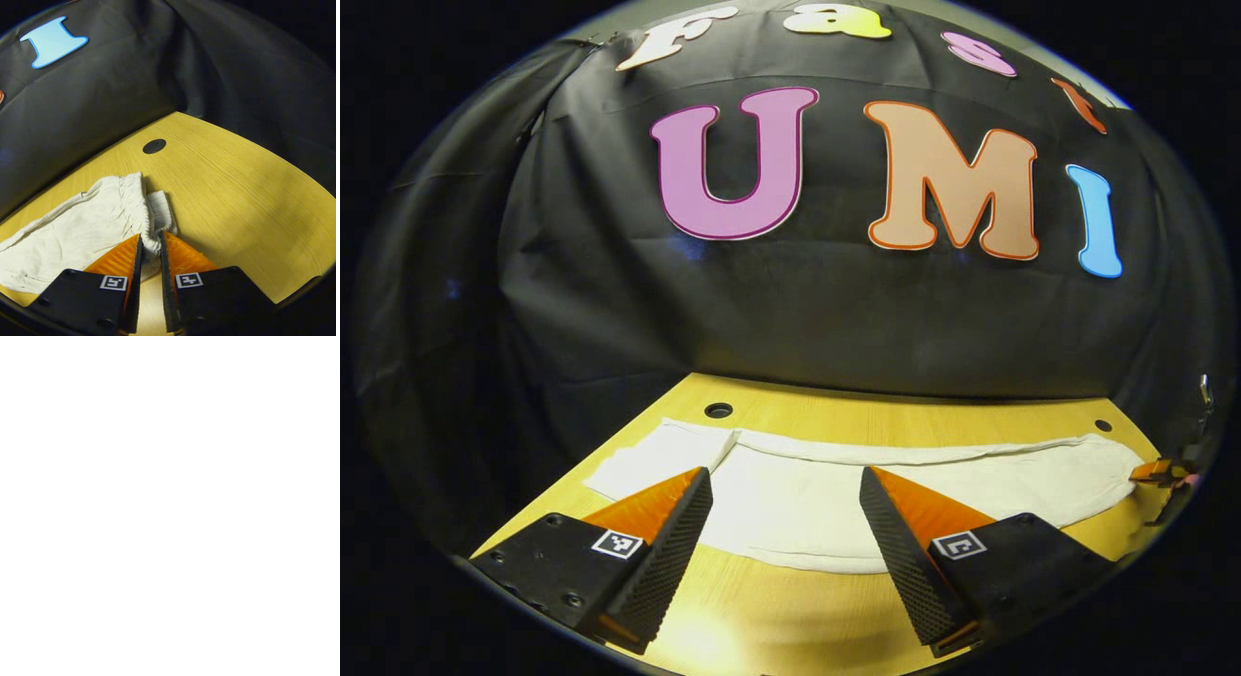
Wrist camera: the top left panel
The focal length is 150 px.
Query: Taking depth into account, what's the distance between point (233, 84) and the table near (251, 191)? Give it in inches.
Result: Around 15.5in.
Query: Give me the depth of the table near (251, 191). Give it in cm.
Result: 16.5cm or so.
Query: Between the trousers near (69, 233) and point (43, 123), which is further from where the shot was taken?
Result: That's point (43, 123).
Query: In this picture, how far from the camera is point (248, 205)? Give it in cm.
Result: 15.3cm from the camera.
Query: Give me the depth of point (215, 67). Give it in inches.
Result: Roughly 13.3in.
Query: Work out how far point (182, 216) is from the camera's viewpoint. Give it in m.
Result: About 0.175m from the camera.
